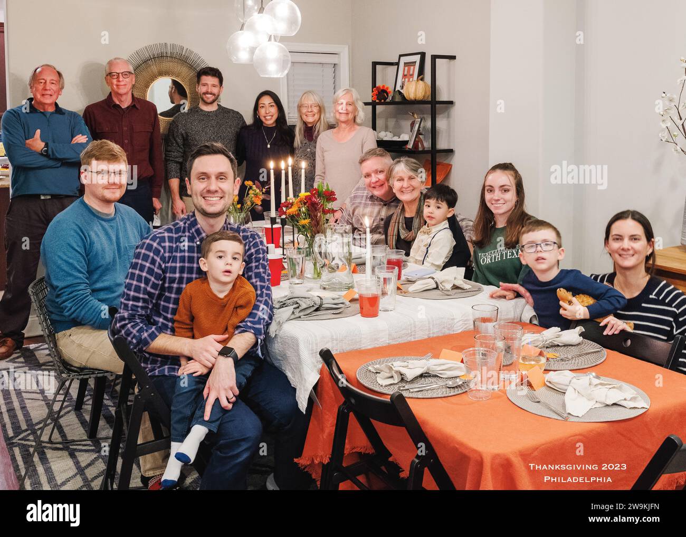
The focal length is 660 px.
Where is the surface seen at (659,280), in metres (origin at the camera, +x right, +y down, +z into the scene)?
(1.13, 0.04, 2.34)

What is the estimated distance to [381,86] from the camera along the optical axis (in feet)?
16.4

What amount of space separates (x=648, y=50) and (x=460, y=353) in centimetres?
217

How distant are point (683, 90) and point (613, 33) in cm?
55

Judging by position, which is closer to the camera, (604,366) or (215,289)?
(604,366)

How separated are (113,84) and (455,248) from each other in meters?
2.85

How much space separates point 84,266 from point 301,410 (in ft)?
3.78

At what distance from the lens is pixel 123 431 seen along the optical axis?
3.06m

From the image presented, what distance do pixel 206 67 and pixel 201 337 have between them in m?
3.48

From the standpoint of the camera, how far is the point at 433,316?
2.24 m

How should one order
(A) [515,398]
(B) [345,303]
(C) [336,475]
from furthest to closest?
(B) [345,303]
(C) [336,475]
(A) [515,398]

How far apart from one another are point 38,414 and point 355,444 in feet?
6.86

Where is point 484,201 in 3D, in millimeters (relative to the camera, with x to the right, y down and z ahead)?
(666, -317, 3094)

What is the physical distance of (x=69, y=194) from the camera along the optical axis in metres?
4.31

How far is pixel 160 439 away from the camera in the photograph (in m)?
2.05

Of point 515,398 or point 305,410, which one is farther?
point 305,410

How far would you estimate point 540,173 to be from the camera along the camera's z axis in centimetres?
355

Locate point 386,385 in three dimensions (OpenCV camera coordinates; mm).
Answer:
(112, 306, 1708)

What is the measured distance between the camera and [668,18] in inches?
122

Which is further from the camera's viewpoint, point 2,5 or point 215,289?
point 2,5

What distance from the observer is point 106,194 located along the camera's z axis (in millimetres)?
2746

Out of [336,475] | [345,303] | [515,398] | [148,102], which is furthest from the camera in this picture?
[148,102]

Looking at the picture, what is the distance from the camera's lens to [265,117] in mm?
5051
